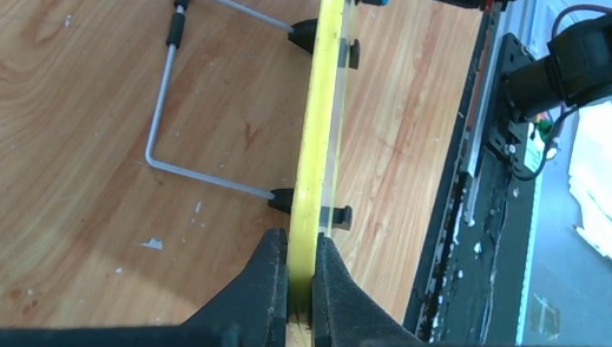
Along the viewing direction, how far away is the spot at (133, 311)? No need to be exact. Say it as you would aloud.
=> three hundred thirteen millimetres
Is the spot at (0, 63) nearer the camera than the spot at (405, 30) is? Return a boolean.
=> true
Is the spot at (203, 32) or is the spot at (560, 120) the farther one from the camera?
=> the spot at (560, 120)
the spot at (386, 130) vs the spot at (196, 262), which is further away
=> the spot at (386, 130)
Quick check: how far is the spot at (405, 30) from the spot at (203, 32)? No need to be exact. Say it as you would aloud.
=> two hundred fifty-one millimetres
